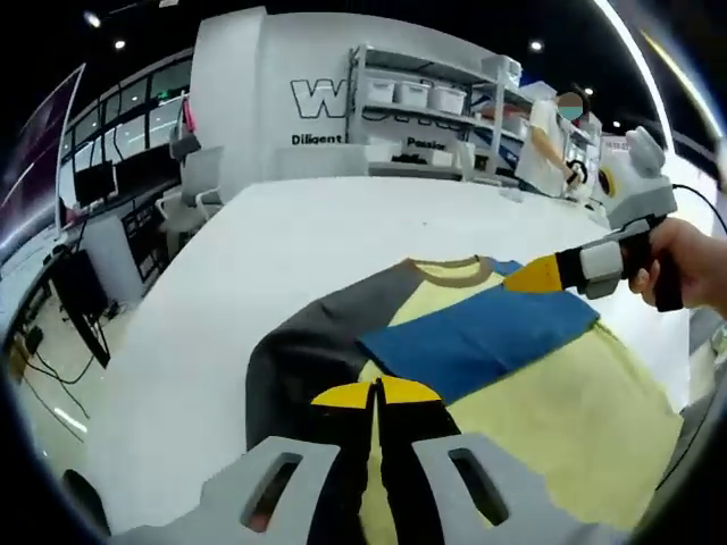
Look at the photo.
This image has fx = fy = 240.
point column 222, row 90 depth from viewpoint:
1.5 m
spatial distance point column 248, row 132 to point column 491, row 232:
2.3 m
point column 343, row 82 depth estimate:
2.0 m
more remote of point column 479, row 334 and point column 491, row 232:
Point column 491, row 232
